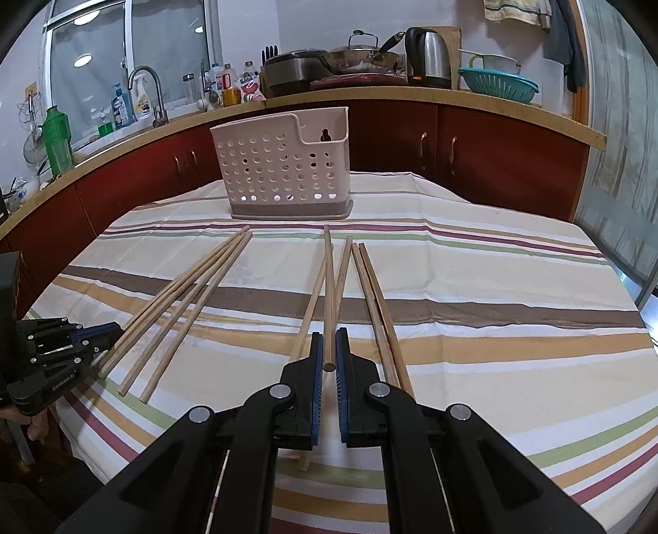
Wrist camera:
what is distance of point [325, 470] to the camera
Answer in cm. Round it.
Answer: About 12 cm.
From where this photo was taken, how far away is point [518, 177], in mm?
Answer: 461 mm, roughly.
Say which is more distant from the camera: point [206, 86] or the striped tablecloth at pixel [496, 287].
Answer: Point [206, 86] is deeper.
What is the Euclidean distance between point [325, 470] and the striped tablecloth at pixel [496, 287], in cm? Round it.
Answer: Roughly 22 cm.
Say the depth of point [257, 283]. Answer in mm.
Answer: Approximately 254 mm.
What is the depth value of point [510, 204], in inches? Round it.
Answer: Around 20 in.
